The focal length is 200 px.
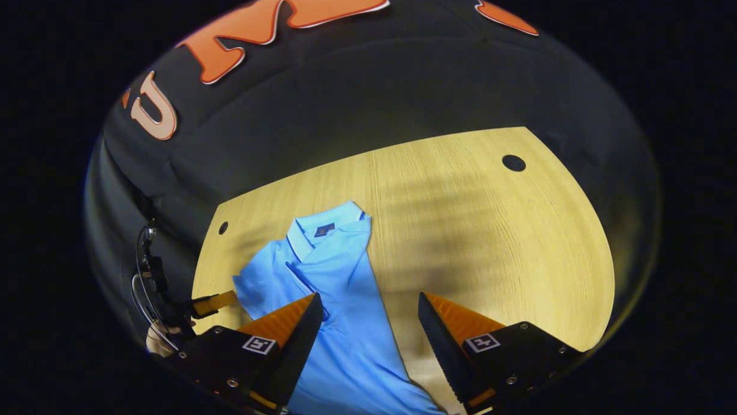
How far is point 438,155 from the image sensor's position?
15.95 inches

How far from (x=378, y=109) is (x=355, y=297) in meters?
0.400

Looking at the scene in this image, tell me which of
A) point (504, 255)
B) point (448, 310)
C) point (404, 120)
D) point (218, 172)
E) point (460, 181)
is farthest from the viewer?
point (218, 172)

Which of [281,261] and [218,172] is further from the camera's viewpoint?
[218,172]

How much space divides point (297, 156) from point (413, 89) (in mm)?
336

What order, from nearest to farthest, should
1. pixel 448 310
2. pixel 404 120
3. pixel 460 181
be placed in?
pixel 448 310 < pixel 460 181 < pixel 404 120

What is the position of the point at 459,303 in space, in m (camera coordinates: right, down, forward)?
(0.127, 0.149, 0.216)

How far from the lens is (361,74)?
0.874ft

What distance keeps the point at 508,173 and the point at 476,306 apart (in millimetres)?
290

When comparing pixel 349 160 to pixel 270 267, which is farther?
pixel 349 160

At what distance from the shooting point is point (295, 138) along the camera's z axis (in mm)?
405

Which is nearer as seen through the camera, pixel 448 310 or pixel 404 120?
pixel 448 310

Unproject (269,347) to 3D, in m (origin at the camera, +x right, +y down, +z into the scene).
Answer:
(-0.045, 0.072, 0.057)

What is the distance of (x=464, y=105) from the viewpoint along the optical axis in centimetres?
33.6

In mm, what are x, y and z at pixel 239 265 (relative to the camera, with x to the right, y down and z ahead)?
(-339, 170, 404)

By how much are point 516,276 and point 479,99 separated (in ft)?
1.299

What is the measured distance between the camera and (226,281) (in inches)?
15.19

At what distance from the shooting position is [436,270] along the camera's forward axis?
260mm

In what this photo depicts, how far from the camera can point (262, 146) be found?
0.404 metres

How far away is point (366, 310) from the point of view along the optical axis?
0.251 metres

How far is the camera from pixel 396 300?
250mm

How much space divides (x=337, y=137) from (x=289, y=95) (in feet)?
0.530

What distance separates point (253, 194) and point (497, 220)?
0.686 metres
